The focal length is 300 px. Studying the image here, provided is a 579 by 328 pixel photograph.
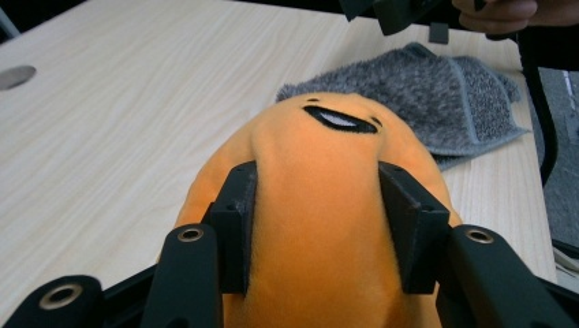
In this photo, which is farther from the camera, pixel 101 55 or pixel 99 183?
pixel 101 55

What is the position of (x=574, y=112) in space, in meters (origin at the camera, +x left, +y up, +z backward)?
(-1.111, 0.197, -1.141)

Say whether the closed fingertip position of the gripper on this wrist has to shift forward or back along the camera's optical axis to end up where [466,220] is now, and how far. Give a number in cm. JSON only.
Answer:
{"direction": "forward", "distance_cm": 7.8}

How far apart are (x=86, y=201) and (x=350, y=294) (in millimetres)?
213

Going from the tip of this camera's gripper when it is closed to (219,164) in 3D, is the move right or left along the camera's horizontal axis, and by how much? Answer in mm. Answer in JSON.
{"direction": "left", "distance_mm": 36}

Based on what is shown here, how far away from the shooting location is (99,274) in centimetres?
17.9

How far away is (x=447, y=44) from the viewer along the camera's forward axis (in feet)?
1.067

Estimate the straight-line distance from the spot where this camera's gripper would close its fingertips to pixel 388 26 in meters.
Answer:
0.118

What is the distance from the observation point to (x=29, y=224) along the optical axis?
0.203 metres

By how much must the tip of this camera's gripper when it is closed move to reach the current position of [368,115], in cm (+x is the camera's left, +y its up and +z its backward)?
(-2.1, 2.6, -0.6)

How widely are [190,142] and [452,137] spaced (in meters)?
0.206

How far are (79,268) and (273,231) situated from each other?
0.547 feet

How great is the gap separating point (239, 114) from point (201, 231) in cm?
20.9

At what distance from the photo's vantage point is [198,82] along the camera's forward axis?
0.986 ft

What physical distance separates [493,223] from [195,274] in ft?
0.658

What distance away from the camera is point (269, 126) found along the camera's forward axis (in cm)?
10.7

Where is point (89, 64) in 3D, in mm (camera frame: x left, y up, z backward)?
(226, 112, -334)

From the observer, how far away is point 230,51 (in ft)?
1.104

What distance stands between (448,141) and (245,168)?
0.182 metres

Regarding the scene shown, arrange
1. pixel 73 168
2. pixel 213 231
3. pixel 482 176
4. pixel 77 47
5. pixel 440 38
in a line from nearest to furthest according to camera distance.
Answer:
pixel 213 231
pixel 482 176
pixel 73 168
pixel 440 38
pixel 77 47

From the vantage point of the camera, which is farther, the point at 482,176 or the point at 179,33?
the point at 179,33

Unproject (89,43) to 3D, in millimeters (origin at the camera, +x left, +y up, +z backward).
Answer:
(249, 151, -367)

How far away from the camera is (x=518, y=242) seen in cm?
18.0

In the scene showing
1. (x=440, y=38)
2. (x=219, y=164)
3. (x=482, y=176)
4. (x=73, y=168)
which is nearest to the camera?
(x=219, y=164)

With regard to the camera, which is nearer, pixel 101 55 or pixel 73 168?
pixel 73 168

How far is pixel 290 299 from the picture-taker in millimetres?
76

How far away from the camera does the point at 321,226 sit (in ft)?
0.266
